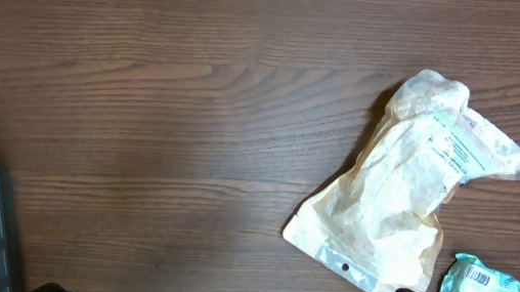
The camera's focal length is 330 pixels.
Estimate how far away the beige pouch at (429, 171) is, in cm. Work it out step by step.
True span ≈ 20.9 cm
Opposite edges: (335, 270), (481, 117)
Span in pixels = sqrt((481 - 335)^2 + (270 - 117)^2) = 211 px
Distance = focal length * true span / span in pixels = 330 * 20.9 / 211 = 32.7 cm
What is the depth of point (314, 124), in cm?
36.3
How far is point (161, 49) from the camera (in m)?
0.358
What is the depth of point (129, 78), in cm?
35.8
